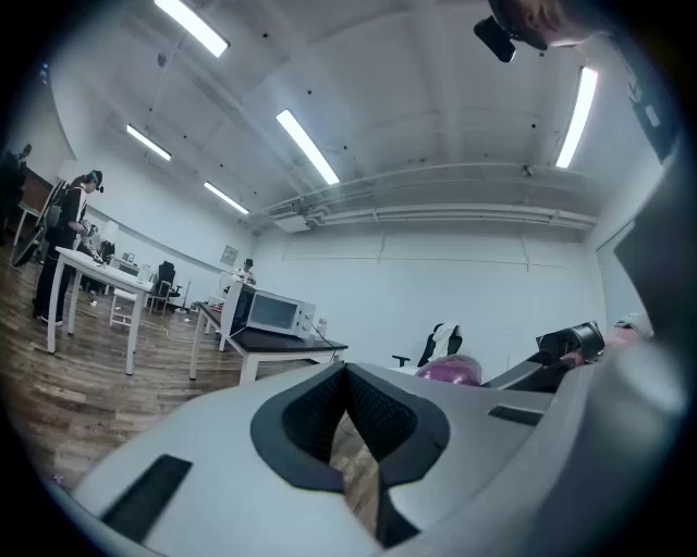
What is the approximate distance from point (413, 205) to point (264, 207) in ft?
11.87

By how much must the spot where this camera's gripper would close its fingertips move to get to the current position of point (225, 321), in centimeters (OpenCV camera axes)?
(-50.6, 12.1, 45.4)

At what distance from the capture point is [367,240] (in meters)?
3.17

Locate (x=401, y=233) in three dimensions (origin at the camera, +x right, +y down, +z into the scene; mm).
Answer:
(968, -842, 2920)

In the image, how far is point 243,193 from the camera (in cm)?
346.3

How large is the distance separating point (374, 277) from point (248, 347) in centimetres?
242.2

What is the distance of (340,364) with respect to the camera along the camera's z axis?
0.10m

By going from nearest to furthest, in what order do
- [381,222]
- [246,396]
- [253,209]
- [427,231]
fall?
[246,396]
[427,231]
[381,222]
[253,209]

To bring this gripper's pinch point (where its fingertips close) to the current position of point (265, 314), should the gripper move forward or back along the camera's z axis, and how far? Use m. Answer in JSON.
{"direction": "forward", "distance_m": 0.863}

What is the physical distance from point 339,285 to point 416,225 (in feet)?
6.01

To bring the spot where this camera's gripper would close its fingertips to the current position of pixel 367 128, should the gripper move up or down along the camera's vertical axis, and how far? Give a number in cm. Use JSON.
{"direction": "up", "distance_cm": 235.7}

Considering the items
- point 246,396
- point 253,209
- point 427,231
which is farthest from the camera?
point 253,209

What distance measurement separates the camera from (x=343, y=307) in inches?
113.76

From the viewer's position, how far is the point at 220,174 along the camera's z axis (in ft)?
9.42

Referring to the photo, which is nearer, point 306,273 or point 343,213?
point 343,213

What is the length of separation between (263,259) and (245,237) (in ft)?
3.41

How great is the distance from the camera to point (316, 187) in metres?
3.12

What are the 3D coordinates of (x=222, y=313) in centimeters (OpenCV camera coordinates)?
(-51.1, 14.3, 56.2)

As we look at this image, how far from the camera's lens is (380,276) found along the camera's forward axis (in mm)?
2792

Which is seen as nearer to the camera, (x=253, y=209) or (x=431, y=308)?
(x=431, y=308)

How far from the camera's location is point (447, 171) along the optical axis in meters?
2.21

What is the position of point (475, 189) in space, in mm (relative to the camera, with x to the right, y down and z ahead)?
(2125, -1500, 2172)

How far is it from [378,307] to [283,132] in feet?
10.84

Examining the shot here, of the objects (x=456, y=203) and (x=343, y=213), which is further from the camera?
(x=343, y=213)

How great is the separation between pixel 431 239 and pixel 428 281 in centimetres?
76.3

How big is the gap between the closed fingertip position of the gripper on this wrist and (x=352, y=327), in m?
2.69

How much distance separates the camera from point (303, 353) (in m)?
0.85
